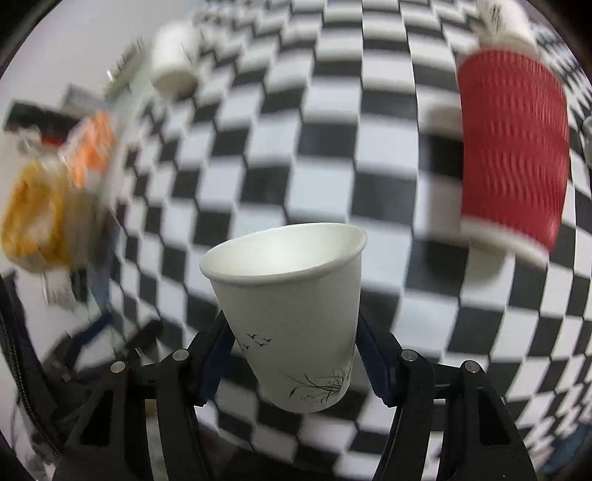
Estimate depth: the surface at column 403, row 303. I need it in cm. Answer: 14.8 cm
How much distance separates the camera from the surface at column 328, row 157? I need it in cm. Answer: 16.5 cm
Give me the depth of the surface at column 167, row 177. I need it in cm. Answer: 22.2 cm
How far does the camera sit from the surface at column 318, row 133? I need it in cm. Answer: 16.7 cm
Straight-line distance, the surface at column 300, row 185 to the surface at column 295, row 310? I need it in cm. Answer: 12.4 cm
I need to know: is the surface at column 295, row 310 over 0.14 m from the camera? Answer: No
